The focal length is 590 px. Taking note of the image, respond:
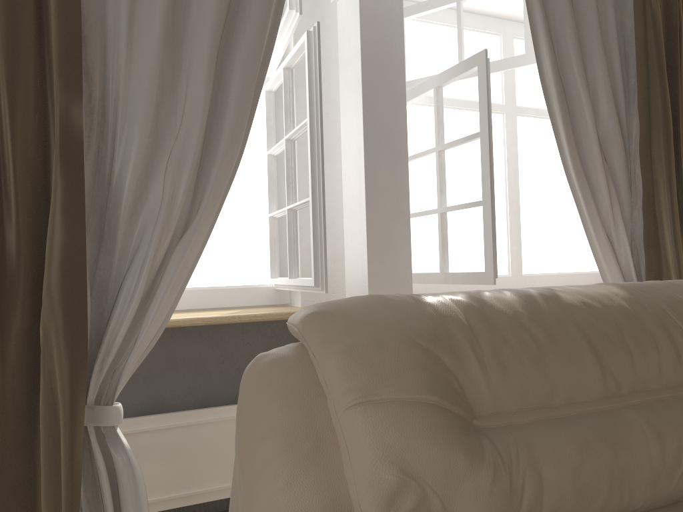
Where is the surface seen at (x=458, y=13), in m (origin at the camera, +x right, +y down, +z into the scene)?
(0.54, -1.11, 2.72)

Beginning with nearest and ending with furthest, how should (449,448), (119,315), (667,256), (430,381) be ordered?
(449,448)
(430,381)
(119,315)
(667,256)

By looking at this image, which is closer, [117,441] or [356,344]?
[356,344]

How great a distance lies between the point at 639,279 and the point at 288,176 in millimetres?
1477

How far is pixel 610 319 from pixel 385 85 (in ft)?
4.48

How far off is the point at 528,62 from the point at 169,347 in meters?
1.91

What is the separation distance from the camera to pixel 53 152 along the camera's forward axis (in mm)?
1510

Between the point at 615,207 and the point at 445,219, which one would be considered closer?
the point at 615,207

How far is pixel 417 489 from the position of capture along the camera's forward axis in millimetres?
955

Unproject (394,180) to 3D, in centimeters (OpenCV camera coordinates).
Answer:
(21, -30, 234)

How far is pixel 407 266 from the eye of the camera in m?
2.36

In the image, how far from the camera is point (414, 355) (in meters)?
1.08

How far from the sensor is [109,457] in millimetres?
1605

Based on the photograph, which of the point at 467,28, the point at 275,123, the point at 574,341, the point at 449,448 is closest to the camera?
the point at 449,448

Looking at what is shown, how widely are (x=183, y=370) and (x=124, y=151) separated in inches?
41.0

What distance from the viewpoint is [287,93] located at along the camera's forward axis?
2300 millimetres

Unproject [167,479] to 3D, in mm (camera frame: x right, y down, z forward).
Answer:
(-643, 823, 2181)

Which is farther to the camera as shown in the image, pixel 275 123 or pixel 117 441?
pixel 275 123

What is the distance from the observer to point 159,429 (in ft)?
7.11

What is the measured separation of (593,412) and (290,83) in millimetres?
1645

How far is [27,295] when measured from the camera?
4.77ft

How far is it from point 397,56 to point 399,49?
0.09 ft

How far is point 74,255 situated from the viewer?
57.2 inches
